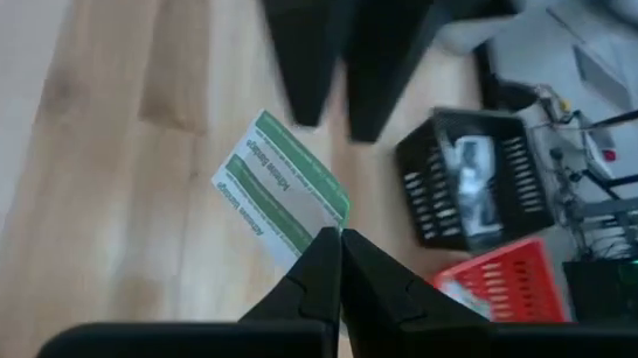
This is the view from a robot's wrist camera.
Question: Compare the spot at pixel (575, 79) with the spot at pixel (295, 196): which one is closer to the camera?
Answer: the spot at pixel (295, 196)

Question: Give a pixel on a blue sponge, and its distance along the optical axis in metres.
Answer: I don't see a blue sponge.

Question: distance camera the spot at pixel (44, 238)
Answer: about 0.161 m

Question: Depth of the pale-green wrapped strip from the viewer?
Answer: about 0.119 m

